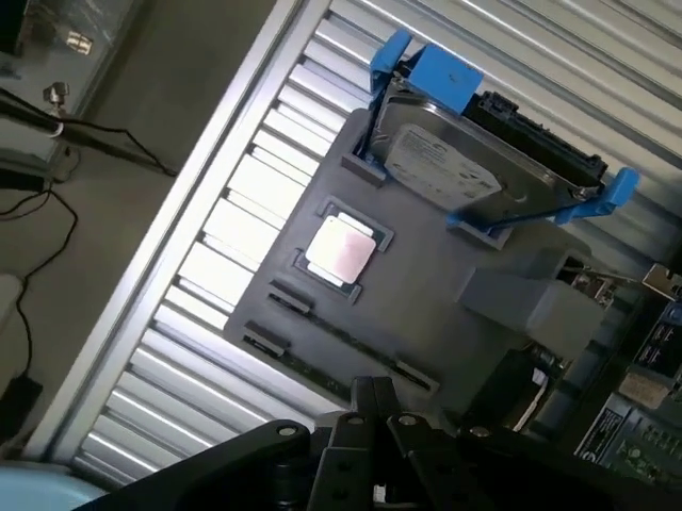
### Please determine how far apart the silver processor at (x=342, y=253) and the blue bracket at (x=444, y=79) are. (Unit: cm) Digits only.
16.2

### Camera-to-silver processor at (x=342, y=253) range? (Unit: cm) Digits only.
30.8

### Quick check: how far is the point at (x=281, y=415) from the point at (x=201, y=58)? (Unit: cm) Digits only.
111.7

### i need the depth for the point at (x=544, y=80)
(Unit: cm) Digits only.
32.9

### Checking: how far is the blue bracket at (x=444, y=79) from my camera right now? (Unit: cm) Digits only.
16.6

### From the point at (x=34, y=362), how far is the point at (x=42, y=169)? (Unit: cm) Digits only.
57.1

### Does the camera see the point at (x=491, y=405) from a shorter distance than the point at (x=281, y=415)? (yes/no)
yes

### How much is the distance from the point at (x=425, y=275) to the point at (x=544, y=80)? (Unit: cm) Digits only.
18.2

